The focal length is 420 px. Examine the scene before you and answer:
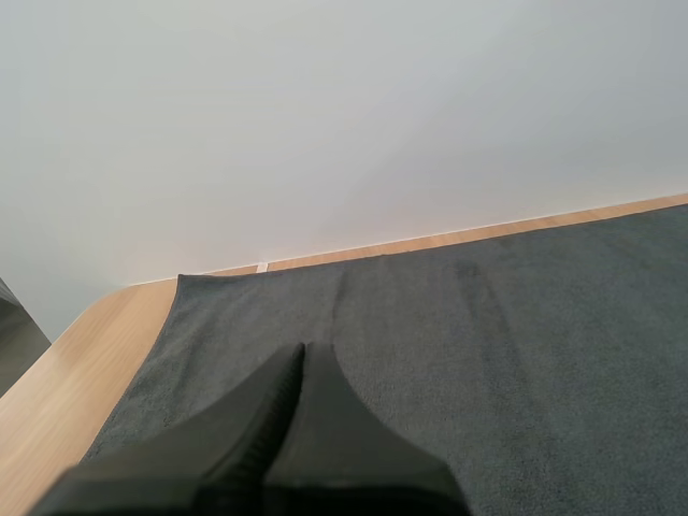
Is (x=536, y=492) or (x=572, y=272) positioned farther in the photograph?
(x=572, y=272)

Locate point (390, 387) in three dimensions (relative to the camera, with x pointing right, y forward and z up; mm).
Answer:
(27, 291, -92)

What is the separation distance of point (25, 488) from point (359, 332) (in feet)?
0.825

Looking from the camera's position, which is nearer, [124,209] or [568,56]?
[568,56]

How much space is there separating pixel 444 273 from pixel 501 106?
7.04 inches

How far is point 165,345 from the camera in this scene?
38.4 centimetres

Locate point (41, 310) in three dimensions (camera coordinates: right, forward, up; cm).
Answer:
(-41.2, 55.1, -7.3)

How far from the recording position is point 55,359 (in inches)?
15.71

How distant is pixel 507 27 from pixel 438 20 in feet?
0.215

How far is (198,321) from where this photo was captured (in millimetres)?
408

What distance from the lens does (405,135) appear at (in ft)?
1.430

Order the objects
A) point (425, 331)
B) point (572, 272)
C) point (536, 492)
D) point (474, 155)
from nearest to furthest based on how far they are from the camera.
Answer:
point (536, 492), point (425, 331), point (572, 272), point (474, 155)

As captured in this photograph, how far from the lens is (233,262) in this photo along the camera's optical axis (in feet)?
1.678

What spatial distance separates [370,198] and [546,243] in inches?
7.59

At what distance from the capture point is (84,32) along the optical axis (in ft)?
1.281

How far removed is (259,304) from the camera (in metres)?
0.418

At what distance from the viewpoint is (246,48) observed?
1.301ft

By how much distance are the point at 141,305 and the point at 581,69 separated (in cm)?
51.7

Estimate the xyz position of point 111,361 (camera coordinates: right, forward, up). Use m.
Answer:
(-0.221, 0.382, -0.098)

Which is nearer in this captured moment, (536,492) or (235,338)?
(536,492)

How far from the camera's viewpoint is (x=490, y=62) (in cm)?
40.0

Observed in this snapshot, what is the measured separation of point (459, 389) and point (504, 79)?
30.3 centimetres

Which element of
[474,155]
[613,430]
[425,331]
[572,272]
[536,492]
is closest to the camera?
[536,492]
